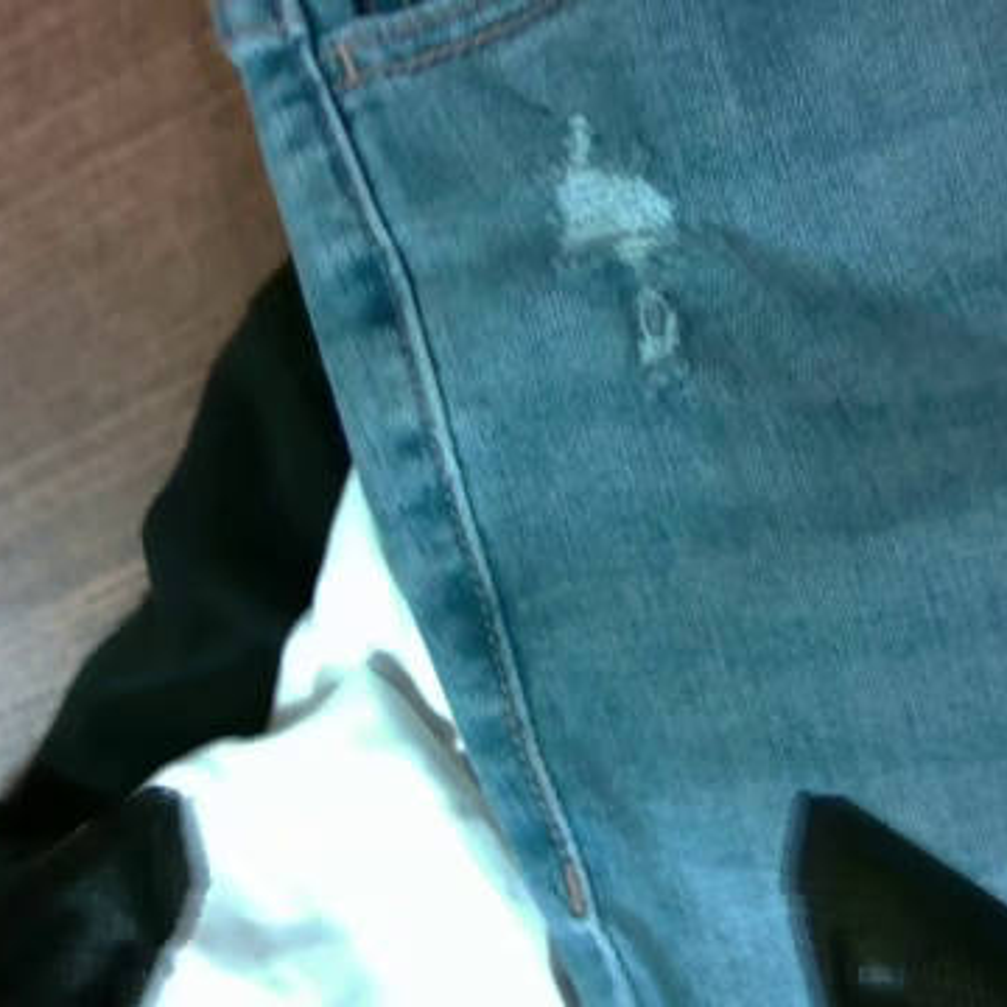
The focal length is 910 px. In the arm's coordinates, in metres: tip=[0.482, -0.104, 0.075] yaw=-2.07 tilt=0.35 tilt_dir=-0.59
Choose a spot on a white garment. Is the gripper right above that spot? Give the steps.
White garment: pixel (362, 904)
Going straight down, the gripper lands at: (481, 691)
Error right in the picture ≈ -0.021 m
Error up in the picture ≈ -0.042 m
Picture right, in the arm's axes = (cos(yaw), sin(yaw)) = (cos(-2.07), sin(-2.07)) = (-0.479, -0.878)
Picture up, in the arm's axes = (-sin(yaw), cos(yaw)) = (0.878, -0.479)
Move = error right × picture right + error up × picture up = -0.021 × (-0.479, -0.878) + (-0.042) × (0.878, -0.479) = (-0.027, 0.039) m
New position = tip + move = (0.482, -0.104) + (-0.027, 0.039) = (0.455, -0.065) m
Length of the move = √((-0.027)² + 0.039²) = 0.047 m
Lined up (within 0.02 m)? 0.047 ≥ 0.02, so no
